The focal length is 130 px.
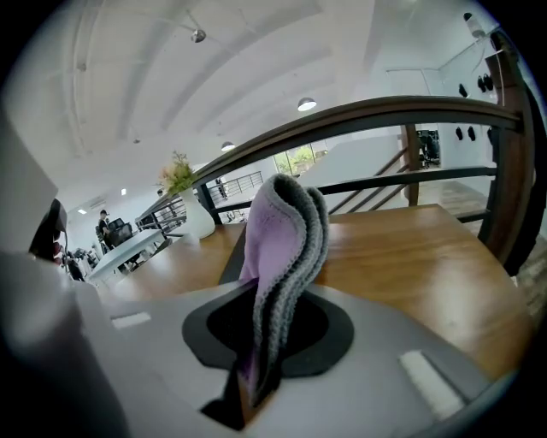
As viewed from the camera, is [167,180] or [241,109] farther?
[241,109]

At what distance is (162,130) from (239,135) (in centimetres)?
374.1

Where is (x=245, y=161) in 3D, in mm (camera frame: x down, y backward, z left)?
(-218, -487, 99)

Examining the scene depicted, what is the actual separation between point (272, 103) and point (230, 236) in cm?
600.1

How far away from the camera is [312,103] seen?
9.427ft

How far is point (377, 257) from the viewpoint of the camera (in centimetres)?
18.6

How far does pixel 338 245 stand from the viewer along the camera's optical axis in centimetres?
25.4

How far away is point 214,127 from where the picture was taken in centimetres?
476.2

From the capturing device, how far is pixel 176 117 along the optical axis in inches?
129.08

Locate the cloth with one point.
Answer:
(283, 245)

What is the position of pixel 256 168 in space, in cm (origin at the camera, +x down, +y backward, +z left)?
(-285.5, -756.4, 84.3)

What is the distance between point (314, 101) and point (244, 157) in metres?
4.00

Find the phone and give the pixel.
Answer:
[234,265]

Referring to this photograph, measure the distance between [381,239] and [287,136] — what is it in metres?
0.39

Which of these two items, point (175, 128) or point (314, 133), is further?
point (175, 128)

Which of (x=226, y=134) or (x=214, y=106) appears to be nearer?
(x=214, y=106)

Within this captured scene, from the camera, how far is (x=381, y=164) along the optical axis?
1.39 metres

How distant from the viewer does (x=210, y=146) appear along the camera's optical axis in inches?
224.30

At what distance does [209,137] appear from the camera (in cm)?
543.4
